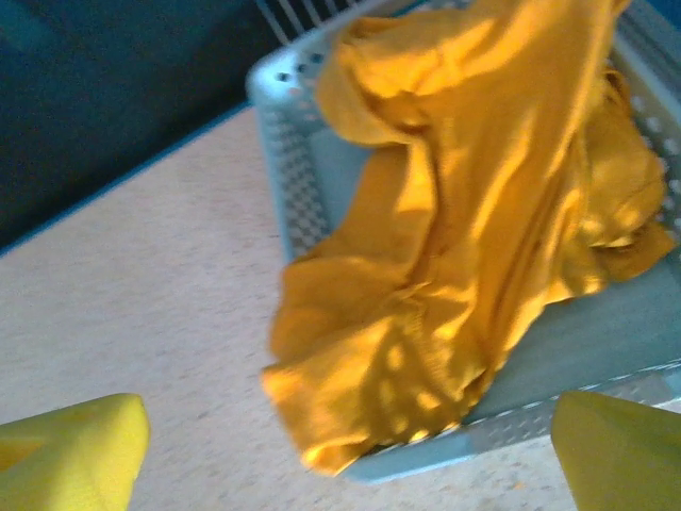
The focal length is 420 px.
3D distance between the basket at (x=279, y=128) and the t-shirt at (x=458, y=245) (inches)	6.7
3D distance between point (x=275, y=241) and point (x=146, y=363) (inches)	6.3
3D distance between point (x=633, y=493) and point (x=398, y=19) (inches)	10.9
